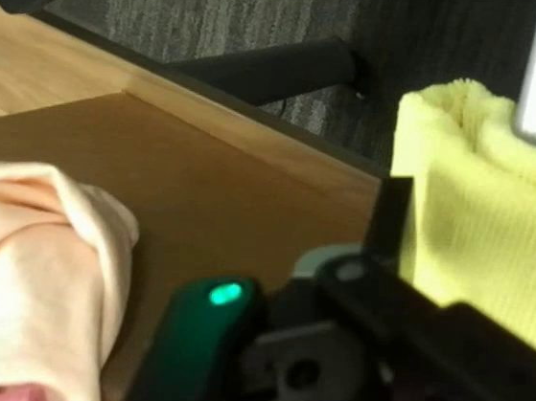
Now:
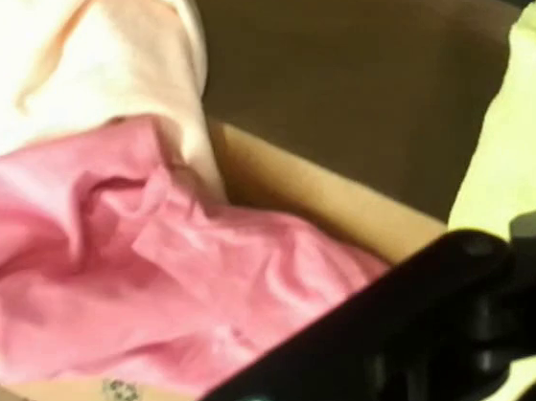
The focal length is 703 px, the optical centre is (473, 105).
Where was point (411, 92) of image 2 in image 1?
hidden
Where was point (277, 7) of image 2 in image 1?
[243, 238]
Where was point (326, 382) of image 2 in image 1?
on the gripper
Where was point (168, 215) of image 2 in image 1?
out of view
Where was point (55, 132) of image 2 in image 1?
out of view
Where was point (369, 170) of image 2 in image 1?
out of view
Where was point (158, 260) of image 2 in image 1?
out of view
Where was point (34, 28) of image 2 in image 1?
out of view
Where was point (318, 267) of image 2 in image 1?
out of view
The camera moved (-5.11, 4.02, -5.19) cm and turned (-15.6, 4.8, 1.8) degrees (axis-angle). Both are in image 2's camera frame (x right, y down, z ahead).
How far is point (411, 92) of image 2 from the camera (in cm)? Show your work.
Same point in image 1: hidden, so can't triangulate
Depth: about 49.7 cm
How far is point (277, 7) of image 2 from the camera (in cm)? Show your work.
Same point in image 1: (243, 238)
Lens distortion: small
With the camera's turn undone = (243, 238) rotated by (15.6, -4.8, -1.8) degrees = (181, 54)
Disparity in x = 181 - 277 = -96 px
Pixels from centre = 181 - 473 = -292 px
Depth = (focal length * move right - pixels from centre * move ahead) / disparity = (703 * (-5.11) - (-292) * (-5.19)) / (-96) = (-3592.33 - 1515.48) / (-96) = -5107.81 / (-96) = 53.2 cm
